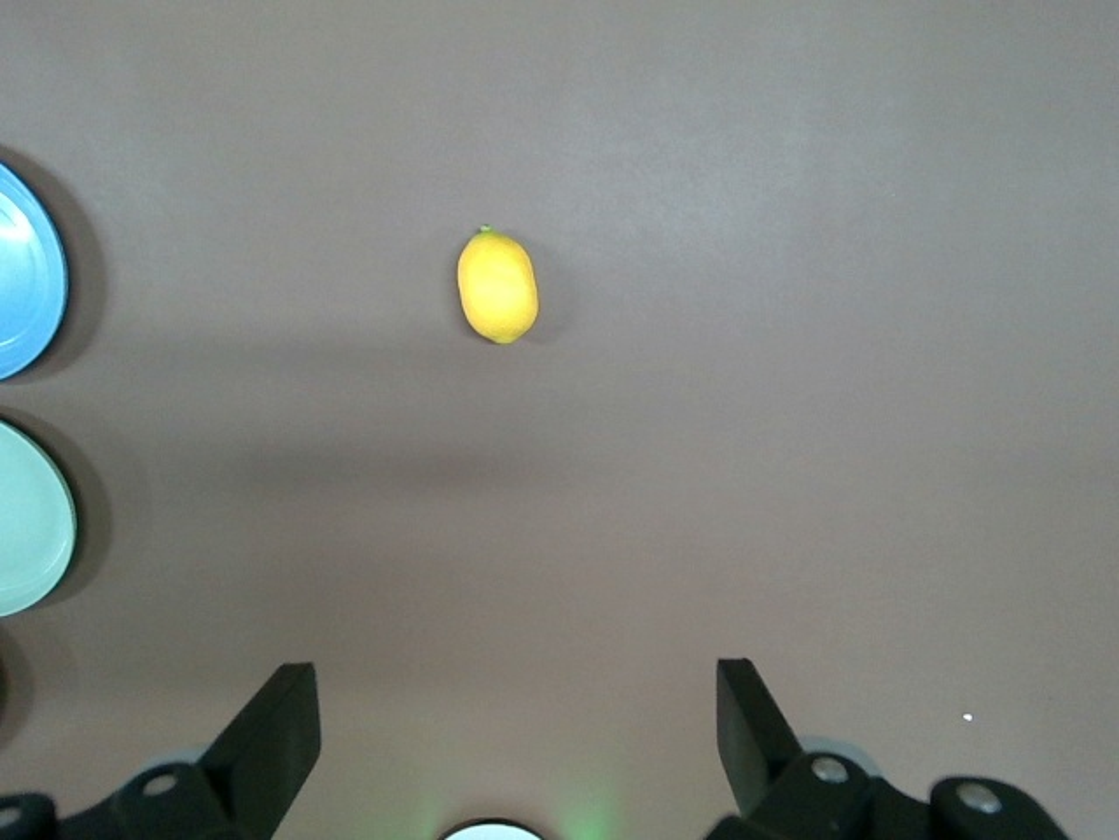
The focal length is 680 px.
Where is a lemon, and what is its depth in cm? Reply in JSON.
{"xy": [495, 266], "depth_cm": 51.3}
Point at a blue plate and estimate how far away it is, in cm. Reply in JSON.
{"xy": [37, 503], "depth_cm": 59.6}
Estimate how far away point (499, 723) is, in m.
0.662
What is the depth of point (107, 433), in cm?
59.3
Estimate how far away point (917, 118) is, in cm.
53.8
